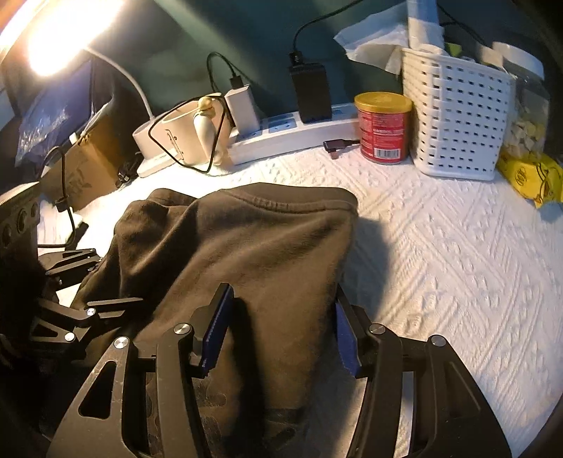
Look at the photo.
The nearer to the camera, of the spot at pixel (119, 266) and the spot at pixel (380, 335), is the spot at pixel (380, 335).
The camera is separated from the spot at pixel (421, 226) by thirteen centimetres.
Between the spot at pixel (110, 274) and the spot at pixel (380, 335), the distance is eighteen centimetres.
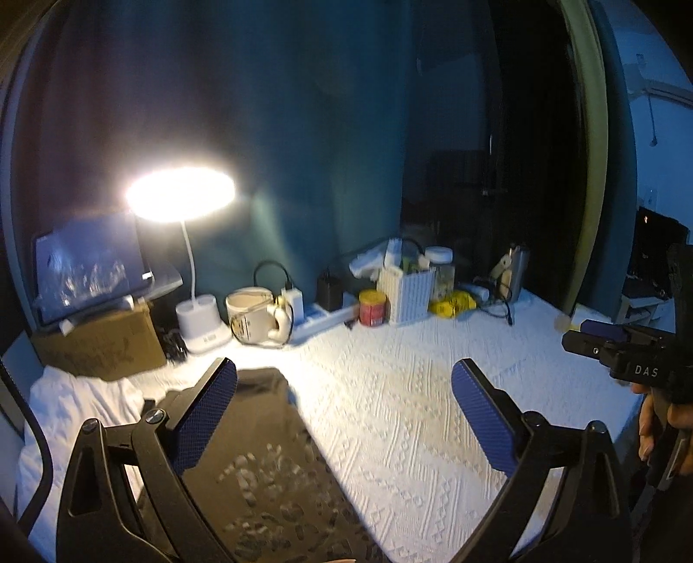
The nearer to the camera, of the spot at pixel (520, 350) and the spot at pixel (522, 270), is the spot at pixel (520, 350).
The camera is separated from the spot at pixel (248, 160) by thirty-eight centimetres.
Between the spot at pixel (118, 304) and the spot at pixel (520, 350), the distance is seventy-five centimetres.
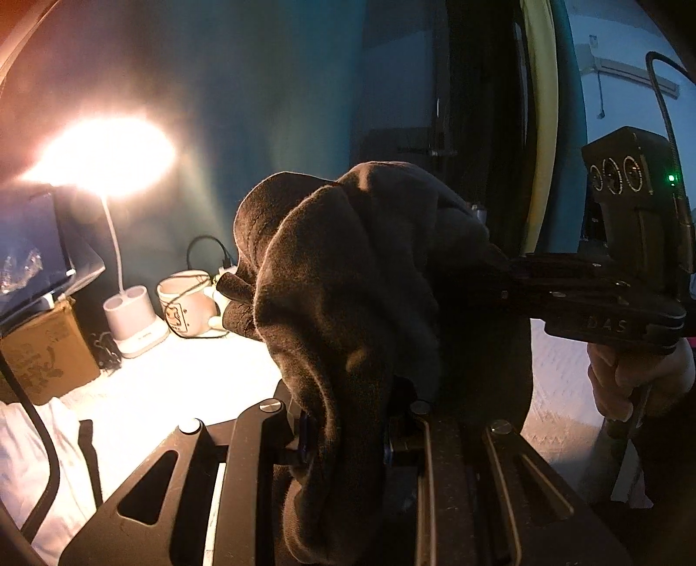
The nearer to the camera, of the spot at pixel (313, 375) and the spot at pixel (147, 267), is the spot at pixel (313, 375).
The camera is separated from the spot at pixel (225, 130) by thirty centimetres.
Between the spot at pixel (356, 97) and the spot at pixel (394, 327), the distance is forty-two centimetres.
